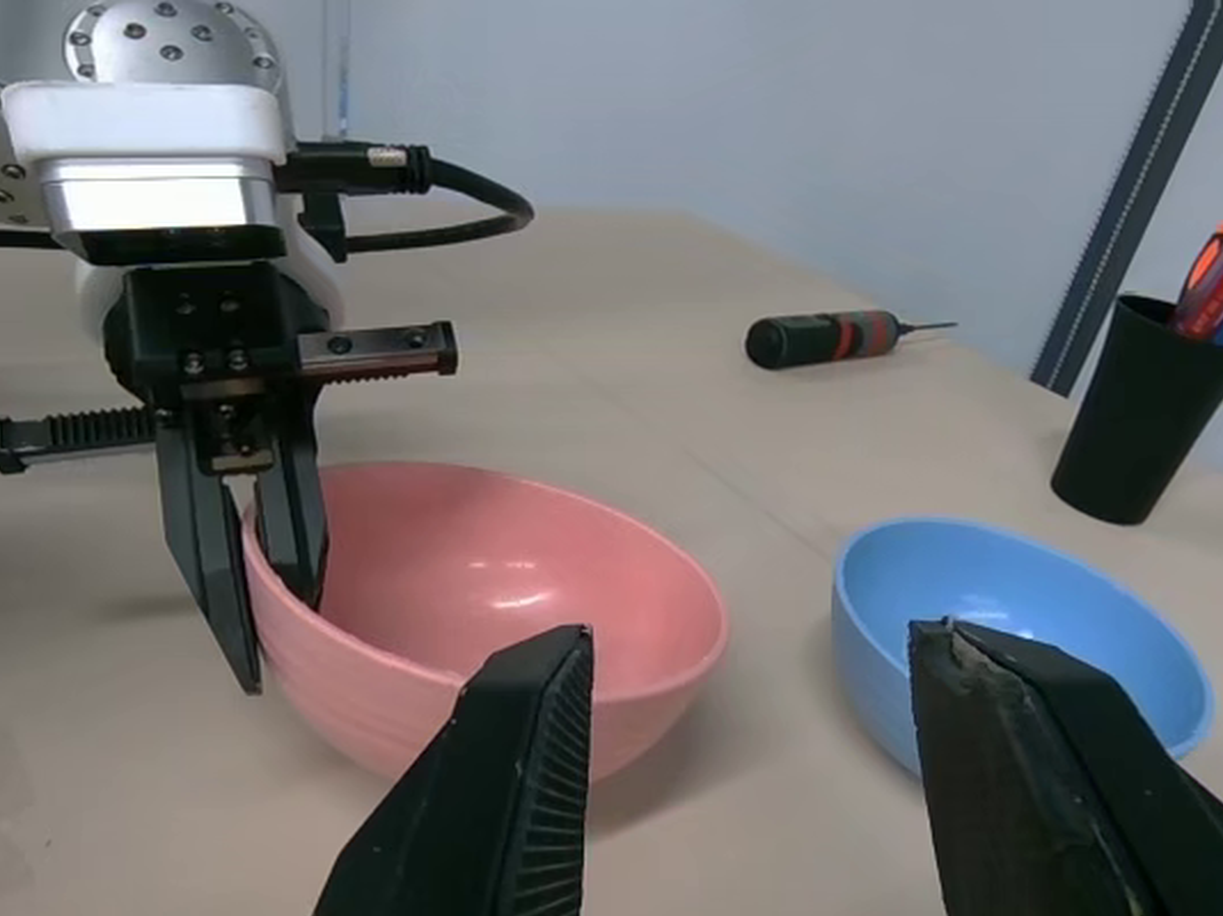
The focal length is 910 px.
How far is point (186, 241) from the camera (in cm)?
20.3
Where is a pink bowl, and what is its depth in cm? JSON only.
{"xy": [459, 562], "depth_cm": 32.0}
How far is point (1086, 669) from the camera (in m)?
0.077
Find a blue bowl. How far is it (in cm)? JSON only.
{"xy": [905, 571], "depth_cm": 34.6}
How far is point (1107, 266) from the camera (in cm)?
84.1
